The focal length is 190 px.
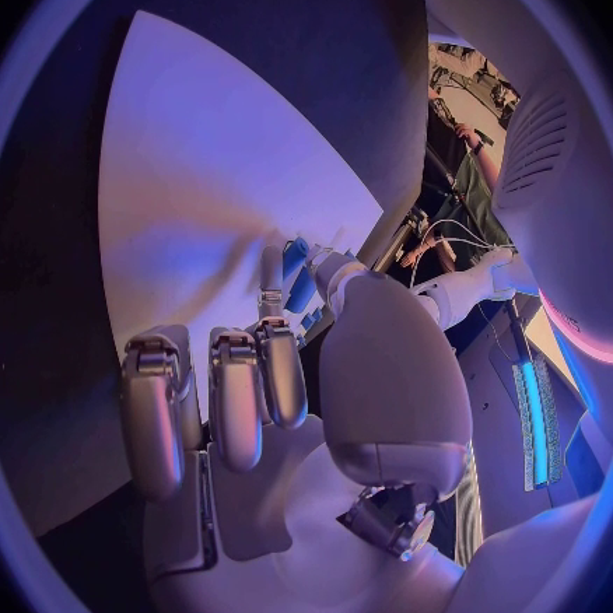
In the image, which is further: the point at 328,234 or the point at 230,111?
the point at 328,234

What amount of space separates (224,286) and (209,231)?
1.72 inches

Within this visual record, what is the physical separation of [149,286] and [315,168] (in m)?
0.13

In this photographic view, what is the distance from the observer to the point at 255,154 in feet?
0.28

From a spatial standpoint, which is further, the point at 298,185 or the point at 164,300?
the point at 298,185

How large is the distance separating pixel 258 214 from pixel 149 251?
6.8cm

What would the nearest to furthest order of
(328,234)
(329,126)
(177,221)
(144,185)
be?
(144,185)
(177,221)
(329,126)
(328,234)

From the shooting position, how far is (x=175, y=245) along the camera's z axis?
80 mm

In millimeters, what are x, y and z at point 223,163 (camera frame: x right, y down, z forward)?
(-39, -54, 75)

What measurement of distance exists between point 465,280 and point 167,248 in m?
0.60

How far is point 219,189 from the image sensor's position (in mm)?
82

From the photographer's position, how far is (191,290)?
0.11 metres

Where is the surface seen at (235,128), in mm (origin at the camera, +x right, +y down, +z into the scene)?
(-32, -65, 68)

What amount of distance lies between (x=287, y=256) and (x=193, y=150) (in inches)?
3.91

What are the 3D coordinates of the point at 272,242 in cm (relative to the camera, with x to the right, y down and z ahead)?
(-2.7, -4.0, 14.5)

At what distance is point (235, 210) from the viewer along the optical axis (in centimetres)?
9.9

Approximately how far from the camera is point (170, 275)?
0.283 ft

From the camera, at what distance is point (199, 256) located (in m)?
0.10

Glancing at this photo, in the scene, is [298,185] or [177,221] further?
[298,185]

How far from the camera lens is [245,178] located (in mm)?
90

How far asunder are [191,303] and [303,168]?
106mm

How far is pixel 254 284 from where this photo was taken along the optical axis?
0.16 meters

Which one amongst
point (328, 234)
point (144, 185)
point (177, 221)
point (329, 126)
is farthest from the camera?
point (328, 234)
